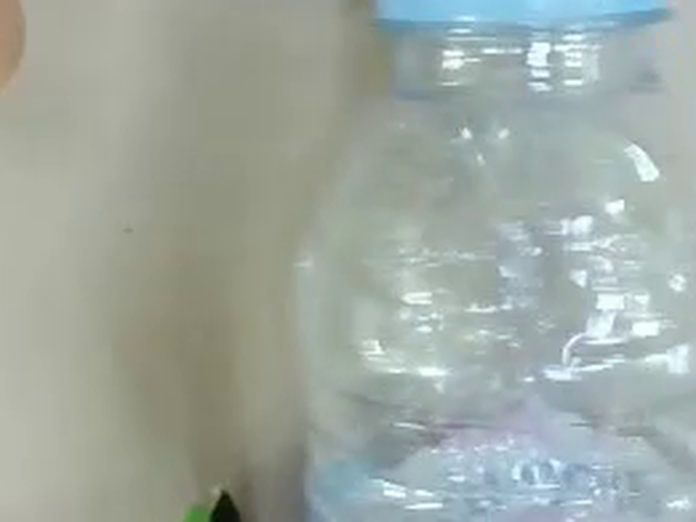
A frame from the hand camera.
How far away from the viewer does the surface at (545, 454) sit? I need it in millimeters. Number only.
=> 99
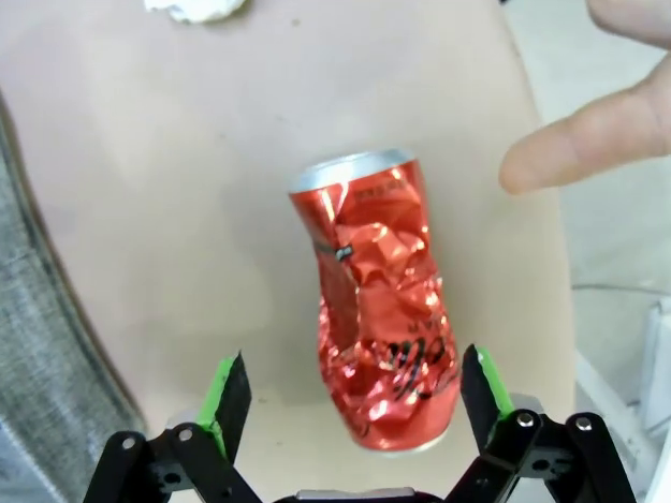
How far away from the viewer does the worktop at (154, 208) sit? I need it in millimeters. Number only.
=> 181
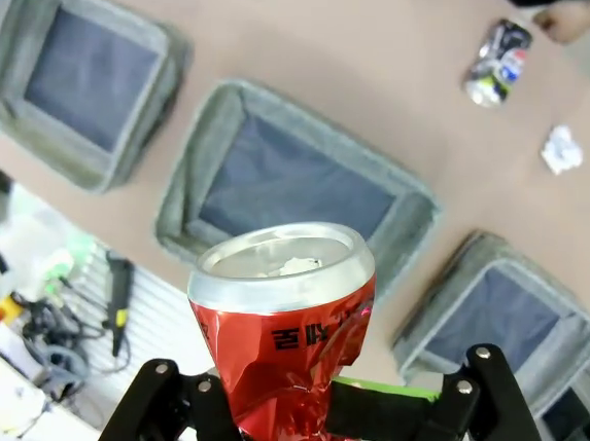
How far away from the viewer does the surface at (208, 109) sit? I need it in millimeters. Number only.
=> 398
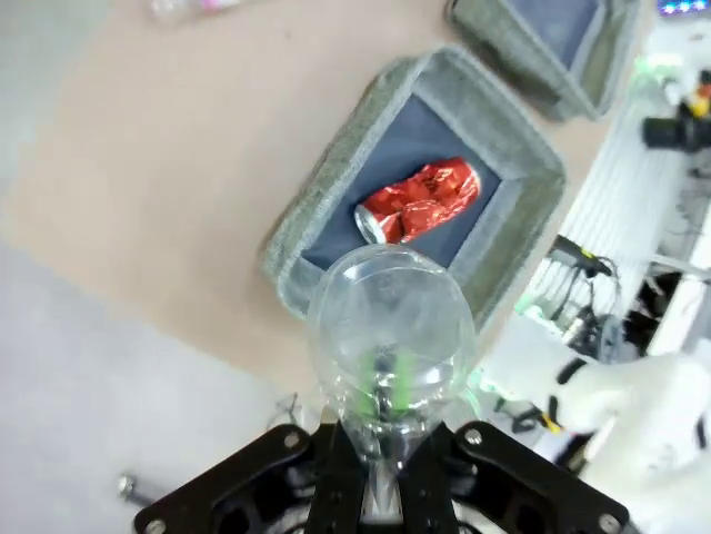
How far away from the viewer does the surface at (461, 82) sit? I need it in millimeters. Number only.
=> 369
